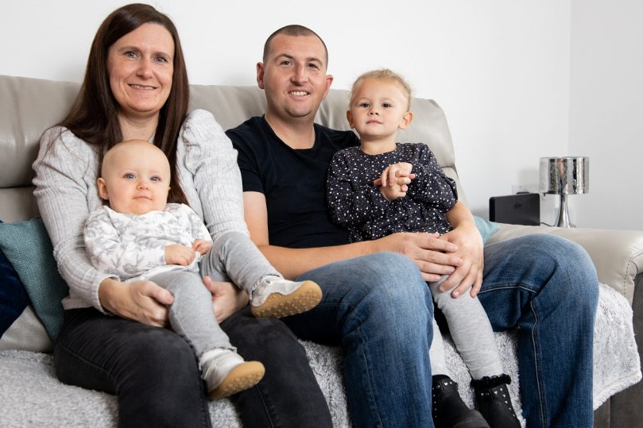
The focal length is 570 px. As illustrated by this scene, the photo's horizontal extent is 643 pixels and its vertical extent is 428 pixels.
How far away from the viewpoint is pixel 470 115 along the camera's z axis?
115 inches

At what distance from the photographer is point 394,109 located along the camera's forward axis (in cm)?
165

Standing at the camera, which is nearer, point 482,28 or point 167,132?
point 167,132

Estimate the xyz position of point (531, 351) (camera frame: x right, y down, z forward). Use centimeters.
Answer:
(48, 32, 130)

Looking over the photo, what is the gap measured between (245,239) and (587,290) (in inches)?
30.6

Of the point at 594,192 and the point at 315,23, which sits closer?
the point at 315,23

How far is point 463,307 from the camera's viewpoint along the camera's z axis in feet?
4.19

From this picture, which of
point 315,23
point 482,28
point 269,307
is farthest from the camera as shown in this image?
point 482,28

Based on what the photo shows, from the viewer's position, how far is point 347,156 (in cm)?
165

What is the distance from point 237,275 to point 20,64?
1.11 m

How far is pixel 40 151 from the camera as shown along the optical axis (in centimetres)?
137

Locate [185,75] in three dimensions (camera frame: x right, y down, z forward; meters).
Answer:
(-0.36, -0.37, 1.50)

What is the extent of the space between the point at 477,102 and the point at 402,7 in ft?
2.18

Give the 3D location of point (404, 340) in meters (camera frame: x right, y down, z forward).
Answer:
(0.15, 0.23, 1.04)

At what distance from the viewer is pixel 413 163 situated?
1.61 m

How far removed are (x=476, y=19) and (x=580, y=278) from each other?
6.55ft

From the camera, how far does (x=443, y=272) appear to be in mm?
1288

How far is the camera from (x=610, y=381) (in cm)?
147

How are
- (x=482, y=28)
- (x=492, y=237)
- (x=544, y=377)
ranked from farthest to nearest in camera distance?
(x=482, y=28)
(x=492, y=237)
(x=544, y=377)

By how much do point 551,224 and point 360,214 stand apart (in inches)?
83.0

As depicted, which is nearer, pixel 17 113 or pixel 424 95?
pixel 17 113

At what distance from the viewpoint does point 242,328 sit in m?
1.08

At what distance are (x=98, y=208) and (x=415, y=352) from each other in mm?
762
